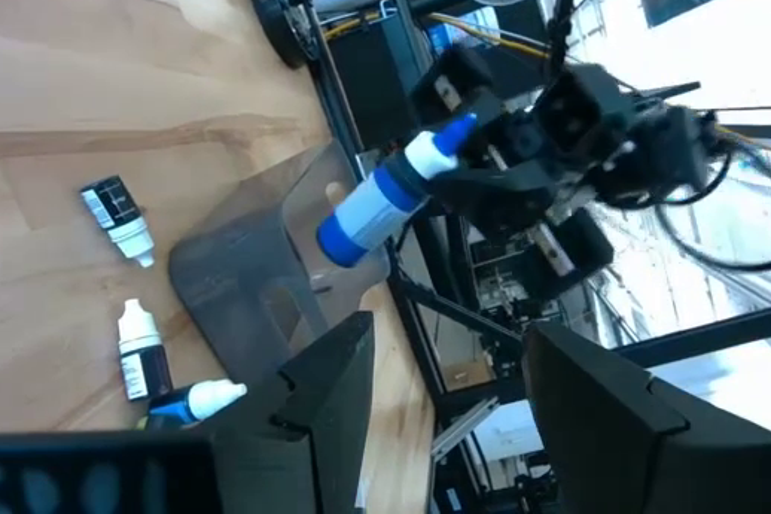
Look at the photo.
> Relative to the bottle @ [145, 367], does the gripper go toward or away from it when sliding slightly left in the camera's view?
Toward.
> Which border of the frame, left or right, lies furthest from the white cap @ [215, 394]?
Right.
